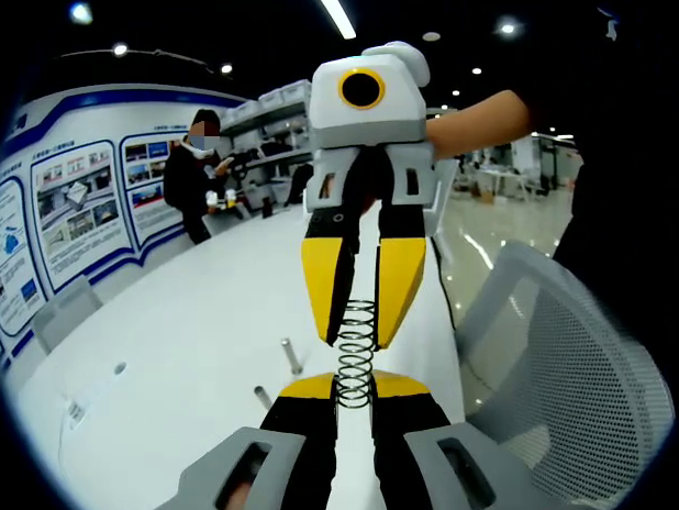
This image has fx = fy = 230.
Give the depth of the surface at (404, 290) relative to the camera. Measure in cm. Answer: About 9.2 cm.
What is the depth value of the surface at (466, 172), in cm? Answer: About 453.0 cm from the camera.
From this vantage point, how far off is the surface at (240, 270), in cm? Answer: Estimated at 67.7 cm.
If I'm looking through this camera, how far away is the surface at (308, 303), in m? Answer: The depth is 0.457 m.
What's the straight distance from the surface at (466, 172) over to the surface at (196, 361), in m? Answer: They're about 5.664 m apart.
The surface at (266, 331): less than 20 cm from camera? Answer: No
